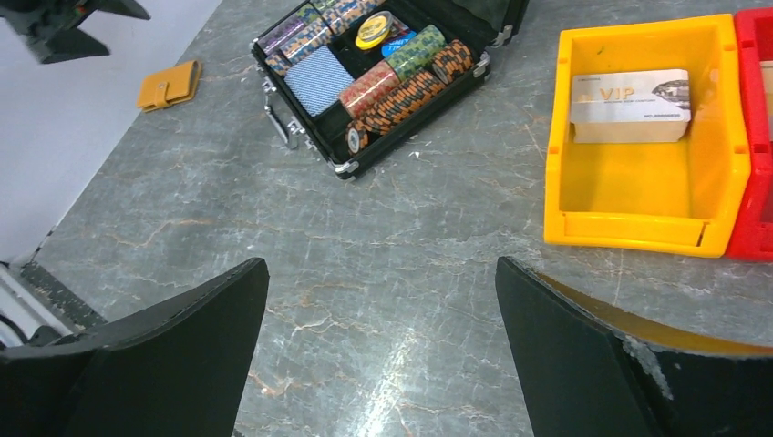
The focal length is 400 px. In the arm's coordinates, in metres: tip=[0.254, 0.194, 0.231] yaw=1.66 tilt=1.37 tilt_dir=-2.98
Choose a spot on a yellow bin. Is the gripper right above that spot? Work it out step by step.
Yellow bin: at (640, 196)
Going straight down, the gripper lands at: (470, 352)
Gap right in the image ≈ 0.158 m
Gap up in the image ≈ 0.119 m
Image right, in the arm's axes = (cos(yaw), sin(yaw)) = (cos(1.66), sin(1.66)) = (-0.089, 0.996)
Image up, in the arm's axes = (-sin(yaw), cos(yaw)) = (-0.996, -0.089)
Move = gap right × image right + gap up × image up = 0.158 × (-0.089, 0.996) + 0.119 × (-0.996, -0.089) = (-0.133, 0.147) m
Goal = tip + move = (0.254, 0.194) + (-0.133, 0.147) = (0.121, 0.341) m
Distance to move = √((-0.133)² + 0.147²) = 0.198 m
Lined up (within 0.02 m)? 0.198 ≥ 0.02, so no
